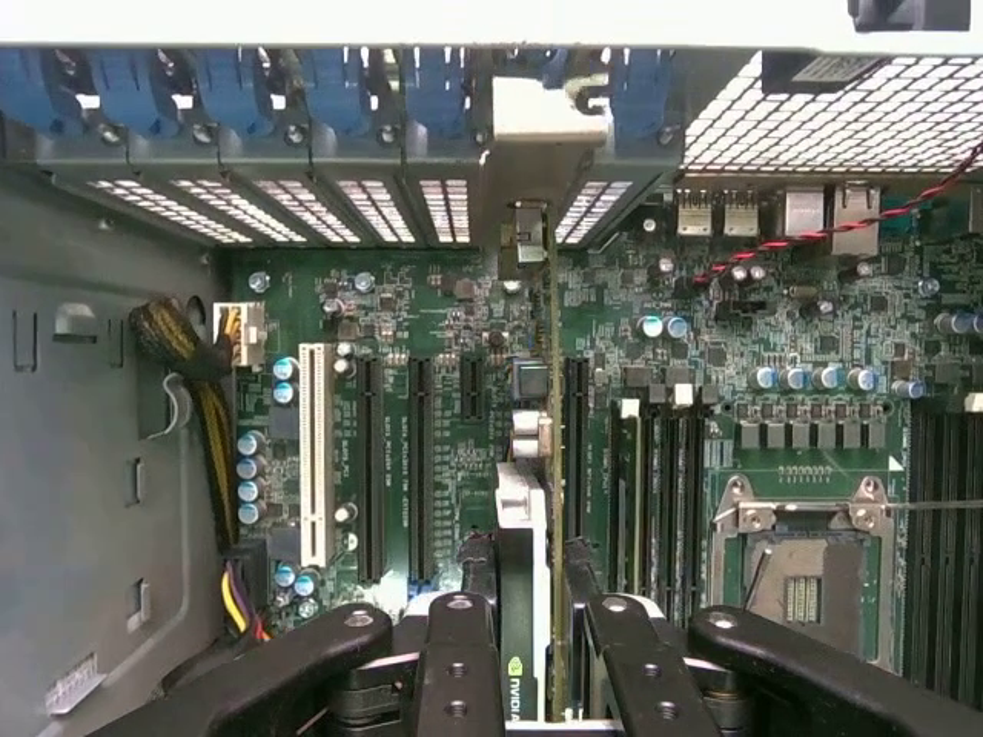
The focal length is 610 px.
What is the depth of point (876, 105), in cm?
15.1
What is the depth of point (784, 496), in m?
0.246
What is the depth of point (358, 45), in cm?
9.3
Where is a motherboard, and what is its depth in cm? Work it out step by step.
Location: (756, 410)
Endpoints: (239, 445), (962, 437)
Size in the image = √((962 − 239)² + (445 − 437)²) = 723 px
Actual size ≈ 29.1 cm
Distance = focal length × actual size / size in the image = 610 × 29.1 / 723 = 24.6 cm
